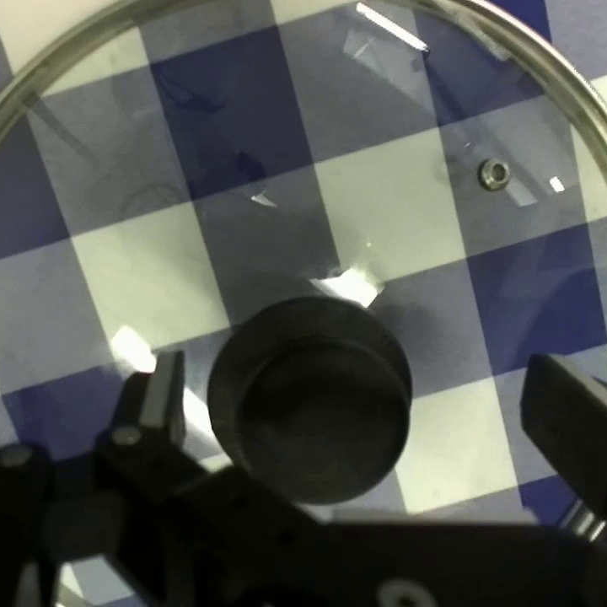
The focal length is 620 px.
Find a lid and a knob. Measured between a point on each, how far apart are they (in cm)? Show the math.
Lid: at (276, 245), depth ≈ 19.7 cm
Knob: at (314, 404), depth ≈ 14.9 cm
Offset across the image ≈ 4.3 cm
Depth offset = 19.7 - 14.9 = 4.8 cm
Total distance = √(offset across the image² + depth offset²) = √(4.3² + 4.8²) = 6.4 cm
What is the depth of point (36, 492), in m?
0.099
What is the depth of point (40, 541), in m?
0.091
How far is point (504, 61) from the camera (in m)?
0.186
